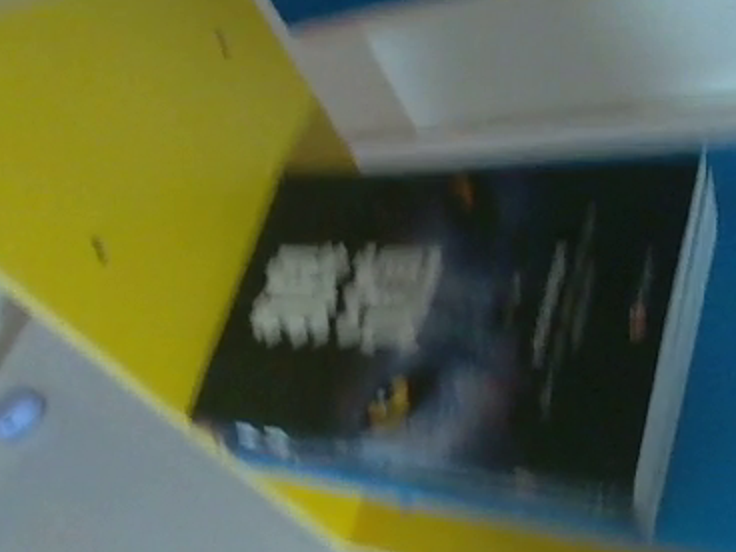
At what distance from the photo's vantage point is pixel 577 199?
335 mm

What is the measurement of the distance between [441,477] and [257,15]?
262 mm

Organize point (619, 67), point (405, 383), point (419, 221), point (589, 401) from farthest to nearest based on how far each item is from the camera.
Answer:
point (619, 67) → point (419, 221) → point (405, 383) → point (589, 401)

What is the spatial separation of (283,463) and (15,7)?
22.4 cm

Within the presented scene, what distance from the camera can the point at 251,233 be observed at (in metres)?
0.416

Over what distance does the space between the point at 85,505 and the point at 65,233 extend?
393mm

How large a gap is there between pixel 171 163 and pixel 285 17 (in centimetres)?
34.7

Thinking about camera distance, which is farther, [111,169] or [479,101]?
[479,101]

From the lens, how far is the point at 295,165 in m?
0.446

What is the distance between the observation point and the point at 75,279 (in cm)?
32.1

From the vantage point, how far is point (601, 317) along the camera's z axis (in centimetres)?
29.8

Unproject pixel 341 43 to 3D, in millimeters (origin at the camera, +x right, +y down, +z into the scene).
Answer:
(-24, -193, 678)

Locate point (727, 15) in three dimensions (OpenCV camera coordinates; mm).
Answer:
(232, -168, 543)

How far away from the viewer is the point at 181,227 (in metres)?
0.372

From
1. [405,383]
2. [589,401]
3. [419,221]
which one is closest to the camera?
[589,401]

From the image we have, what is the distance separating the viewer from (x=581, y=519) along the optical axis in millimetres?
286

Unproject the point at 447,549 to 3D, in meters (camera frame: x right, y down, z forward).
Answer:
(0.047, 0.162, 0.457)

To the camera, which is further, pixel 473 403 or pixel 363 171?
pixel 363 171

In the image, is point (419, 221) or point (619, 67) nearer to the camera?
point (419, 221)

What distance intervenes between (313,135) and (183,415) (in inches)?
7.16

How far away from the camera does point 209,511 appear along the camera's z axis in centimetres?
56.8

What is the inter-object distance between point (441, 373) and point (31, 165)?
18.2 centimetres

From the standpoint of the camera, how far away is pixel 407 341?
335mm
